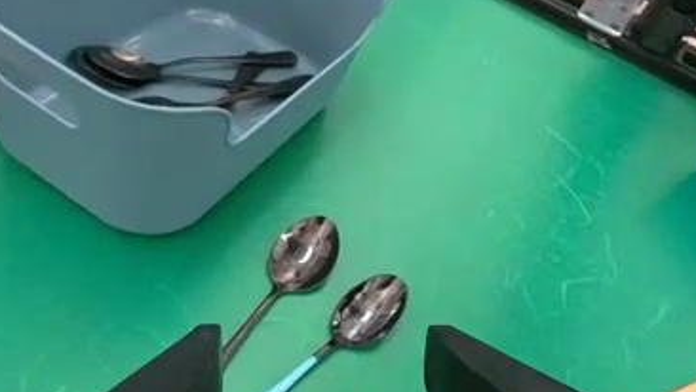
Is the separation between pixel (86, 160) and the camera under 100 mm? -> no
Identify the one closer to the camera: pixel (33, 345) or pixel (668, 335). Tell me briefly. -> Pixel (33, 345) is nearer.
What distance separates pixel (375, 299) from pixel (668, 335)? Roughly is fine. Tell me briefly. -> approx 216 mm
How much distance lies between pixel (86, 160) and pixel (607, 352), point to point? Roughly is fine. Tell me briefly. -> Roughly 343 mm.
For this image, determine the depth of pixel (588, 356). Roughly is fine. Tell me briefly. -> Around 406 mm.
Give the depth of pixel (622, 273) relative to the camera. Roughly is fine. Tell me briefly. -> Roughly 472 mm from the viewpoint.
the camera and pixel (375, 299) more than 240 mm apart? -> yes
What distance separates pixel (607, 352) from the camera? Roughly is fine. Tell me briefly. -> Roughly 413 mm.
